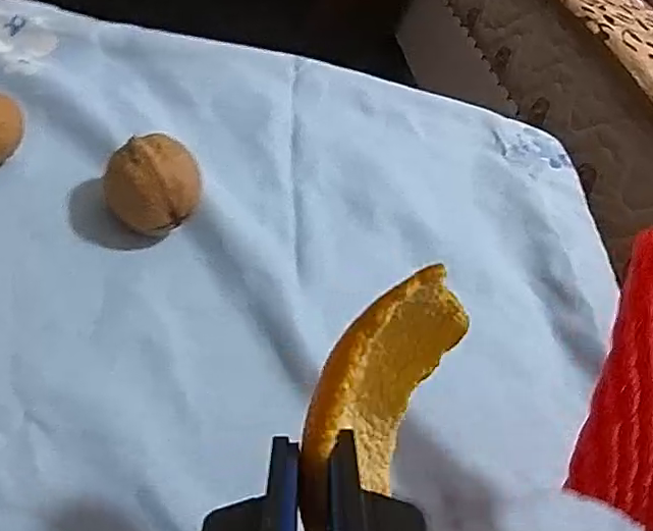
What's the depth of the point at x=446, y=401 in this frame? 224 millimetres
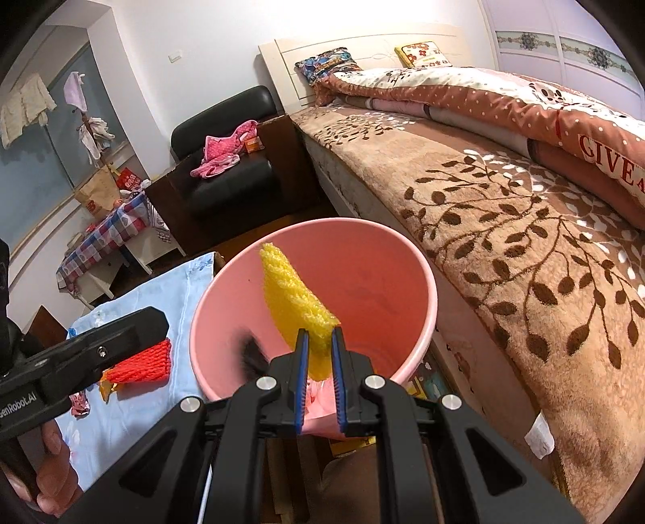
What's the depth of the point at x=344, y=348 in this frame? 101 millimetres
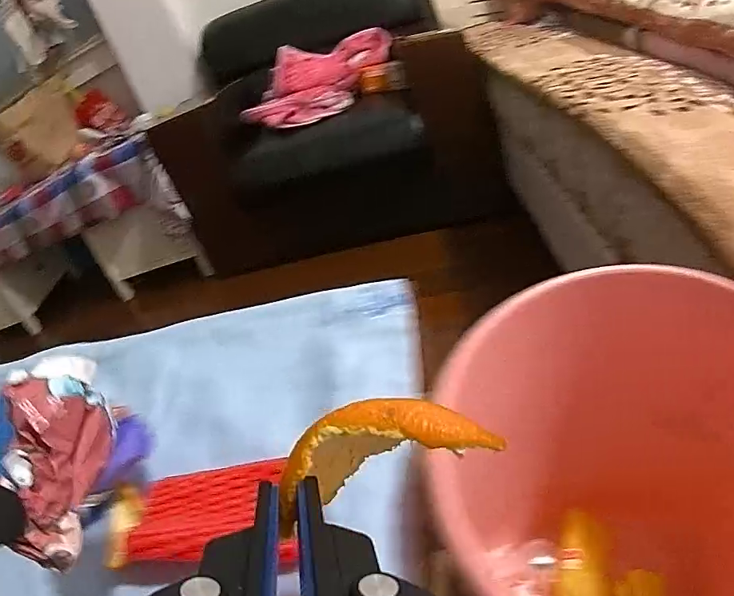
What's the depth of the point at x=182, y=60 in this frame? 1671 millimetres
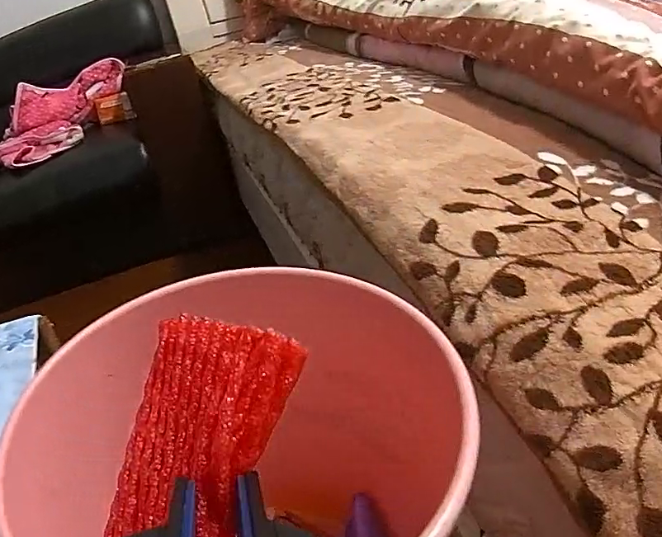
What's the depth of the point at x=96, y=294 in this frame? 1274 millimetres
